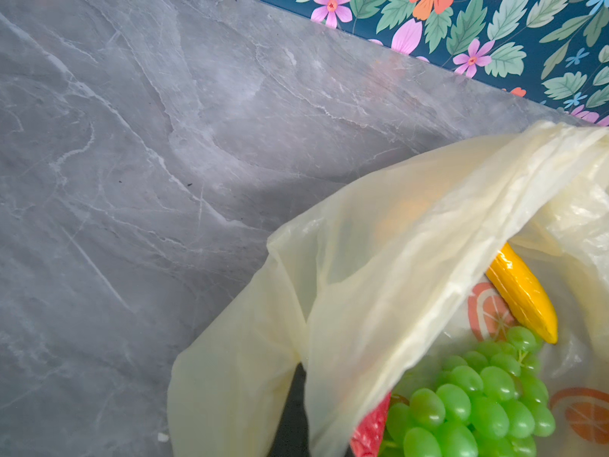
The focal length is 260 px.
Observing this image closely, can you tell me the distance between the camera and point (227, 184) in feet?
0.675

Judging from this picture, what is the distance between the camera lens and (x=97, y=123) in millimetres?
196

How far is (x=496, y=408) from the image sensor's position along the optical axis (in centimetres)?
13.9

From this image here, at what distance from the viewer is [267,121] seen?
24.2 cm

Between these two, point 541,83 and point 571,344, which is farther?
point 541,83

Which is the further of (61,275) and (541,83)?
(541,83)

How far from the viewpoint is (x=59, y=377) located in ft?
0.448

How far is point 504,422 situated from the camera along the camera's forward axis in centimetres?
13.6

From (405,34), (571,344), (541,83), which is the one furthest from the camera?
(541,83)

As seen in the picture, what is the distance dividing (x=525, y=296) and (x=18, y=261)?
0.363 meters

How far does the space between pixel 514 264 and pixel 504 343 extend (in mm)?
63

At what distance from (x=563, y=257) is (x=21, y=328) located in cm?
35.2

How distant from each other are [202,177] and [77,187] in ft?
0.253

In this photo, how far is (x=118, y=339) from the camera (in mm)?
149

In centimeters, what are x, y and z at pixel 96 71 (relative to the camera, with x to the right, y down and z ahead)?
(-16.7, -11.9, 21.3)

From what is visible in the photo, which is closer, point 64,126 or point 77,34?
point 64,126

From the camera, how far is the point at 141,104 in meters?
0.213

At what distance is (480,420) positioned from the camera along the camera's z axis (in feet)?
0.451

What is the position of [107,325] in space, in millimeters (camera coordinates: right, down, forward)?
(-113, 52, 150)

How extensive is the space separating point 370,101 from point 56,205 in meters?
0.298

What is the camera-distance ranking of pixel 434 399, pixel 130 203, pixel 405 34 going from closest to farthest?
pixel 434 399, pixel 130 203, pixel 405 34

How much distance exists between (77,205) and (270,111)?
6.52 inches

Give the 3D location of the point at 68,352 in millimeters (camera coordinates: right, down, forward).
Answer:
(-127, 62, 141)
